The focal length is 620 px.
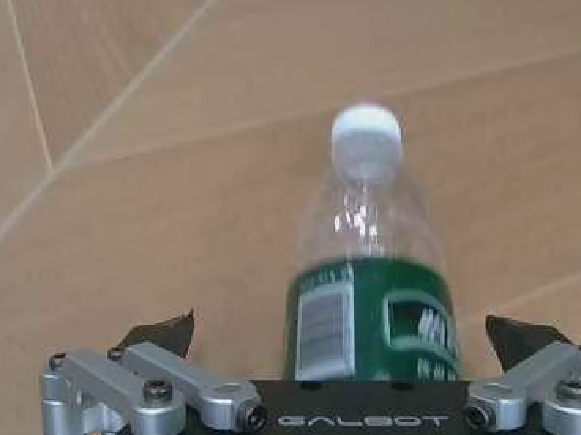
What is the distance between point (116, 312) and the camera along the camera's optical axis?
0.259 meters

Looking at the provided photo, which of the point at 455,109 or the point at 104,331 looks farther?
the point at 455,109

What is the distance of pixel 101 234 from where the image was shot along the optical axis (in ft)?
0.922

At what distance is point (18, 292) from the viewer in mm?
261

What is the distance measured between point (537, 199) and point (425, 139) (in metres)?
0.066

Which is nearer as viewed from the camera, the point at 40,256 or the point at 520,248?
the point at 40,256

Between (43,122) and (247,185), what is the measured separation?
111 millimetres

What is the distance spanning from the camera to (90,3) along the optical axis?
38.0 cm

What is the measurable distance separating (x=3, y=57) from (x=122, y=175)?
0.112m

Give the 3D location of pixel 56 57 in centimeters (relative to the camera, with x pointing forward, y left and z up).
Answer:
(34.8, 13.3, 9.1)

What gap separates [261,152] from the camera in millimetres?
318

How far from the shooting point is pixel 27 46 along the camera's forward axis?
0.351m

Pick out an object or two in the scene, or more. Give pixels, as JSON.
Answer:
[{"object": "clear green-labelled plastic bottle", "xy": [370, 275]}]

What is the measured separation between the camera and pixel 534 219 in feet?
1.007

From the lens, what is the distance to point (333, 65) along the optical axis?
365 mm

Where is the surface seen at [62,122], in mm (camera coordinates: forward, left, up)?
(319, 118, 50)

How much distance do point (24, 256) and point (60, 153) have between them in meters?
0.060

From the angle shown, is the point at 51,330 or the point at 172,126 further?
the point at 172,126
